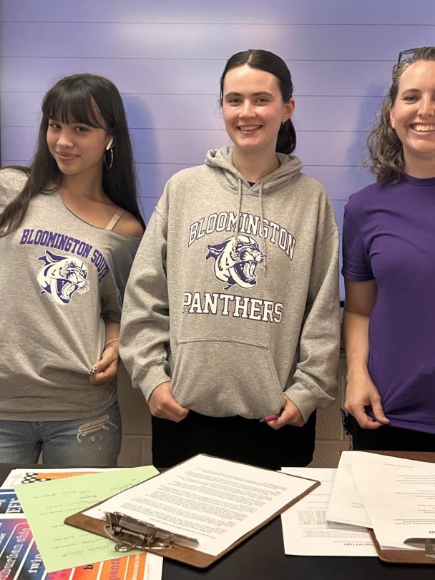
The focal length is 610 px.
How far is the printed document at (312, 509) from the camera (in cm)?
85.4
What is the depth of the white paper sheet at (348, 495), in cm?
92.3
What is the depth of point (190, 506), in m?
0.816
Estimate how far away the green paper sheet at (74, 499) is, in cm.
90.5
